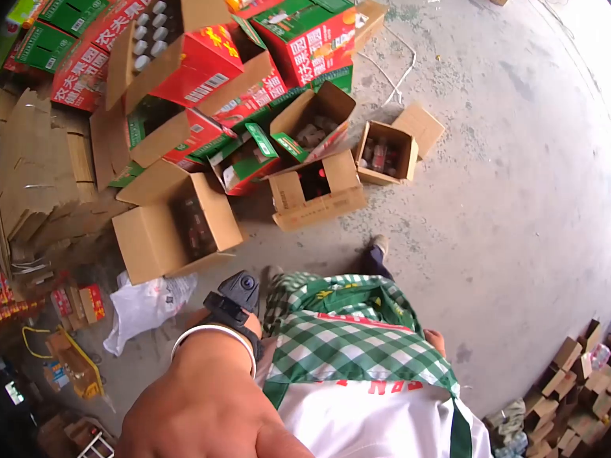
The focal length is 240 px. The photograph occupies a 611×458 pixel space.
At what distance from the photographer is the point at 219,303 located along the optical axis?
0.182 m

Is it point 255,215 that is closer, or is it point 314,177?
point 314,177

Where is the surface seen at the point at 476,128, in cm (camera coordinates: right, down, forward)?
(100.8, -58.9, 107.9)

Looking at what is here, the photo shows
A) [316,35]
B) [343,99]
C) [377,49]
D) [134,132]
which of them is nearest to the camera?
[316,35]

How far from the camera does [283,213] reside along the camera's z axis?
2.971ft

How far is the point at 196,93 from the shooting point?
0.529m

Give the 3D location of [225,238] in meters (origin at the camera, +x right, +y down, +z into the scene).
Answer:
(-0.346, 0.040, 1.004)

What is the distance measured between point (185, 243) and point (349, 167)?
99.3cm

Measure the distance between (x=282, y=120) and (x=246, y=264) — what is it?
0.803 m

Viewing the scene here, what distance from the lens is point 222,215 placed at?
1.027 metres

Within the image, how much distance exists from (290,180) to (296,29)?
0.573m

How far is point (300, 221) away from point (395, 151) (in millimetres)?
567

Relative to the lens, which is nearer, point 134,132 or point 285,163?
point 134,132

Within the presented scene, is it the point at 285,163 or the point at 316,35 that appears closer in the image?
the point at 316,35

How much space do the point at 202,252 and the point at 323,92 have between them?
105.1cm

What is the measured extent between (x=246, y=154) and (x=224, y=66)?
672 millimetres

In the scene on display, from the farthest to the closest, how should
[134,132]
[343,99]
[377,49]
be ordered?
[377,49] → [343,99] → [134,132]

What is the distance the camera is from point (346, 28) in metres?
0.584

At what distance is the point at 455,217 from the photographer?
1154 mm

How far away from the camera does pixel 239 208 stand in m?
1.283

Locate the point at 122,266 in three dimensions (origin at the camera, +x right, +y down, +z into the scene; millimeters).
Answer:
(-894, 186, 925)

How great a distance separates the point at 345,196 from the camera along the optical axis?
0.871 metres

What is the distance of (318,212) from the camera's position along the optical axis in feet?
3.016
